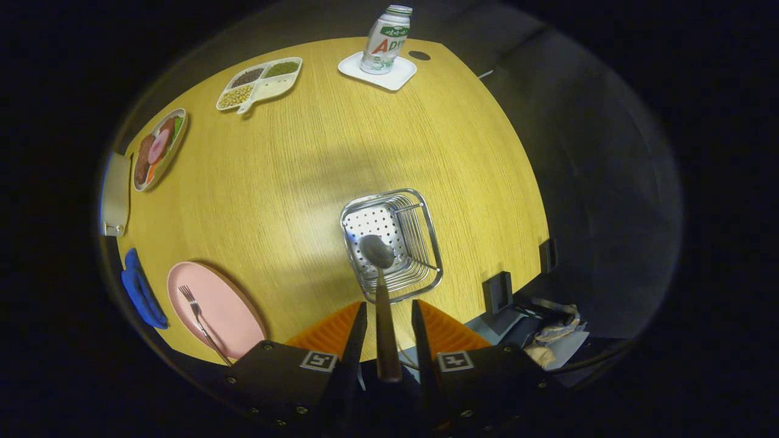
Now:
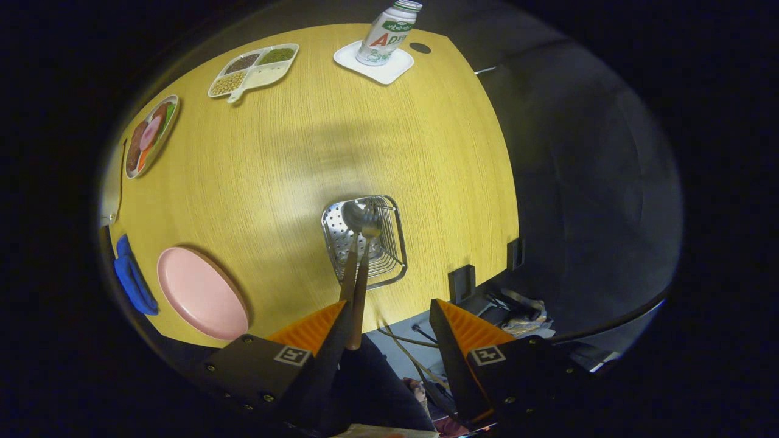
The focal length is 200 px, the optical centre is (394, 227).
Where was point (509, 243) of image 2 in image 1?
[540, 245]
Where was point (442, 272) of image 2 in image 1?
[475, 281]
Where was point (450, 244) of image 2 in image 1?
[481, 250]
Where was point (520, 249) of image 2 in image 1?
[553, 249]
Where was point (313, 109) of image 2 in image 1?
[324, 119]
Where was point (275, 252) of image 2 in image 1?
[293, 266]
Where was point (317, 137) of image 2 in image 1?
[331, 145]
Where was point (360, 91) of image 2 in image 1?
[369, 99]
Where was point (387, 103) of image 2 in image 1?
[397, 108]
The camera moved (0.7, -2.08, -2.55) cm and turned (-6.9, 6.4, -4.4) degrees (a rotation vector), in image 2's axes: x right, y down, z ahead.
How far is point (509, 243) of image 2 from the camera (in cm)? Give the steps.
In image 1: (540, 245)
Lens distortion: too large to triangulate
Depth ≈ 43.6 cm
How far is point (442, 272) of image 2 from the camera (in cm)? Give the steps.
In image 1: (475, 281)
Lens distortion: too large to triangulate
Depth ≈ 36.9 cm
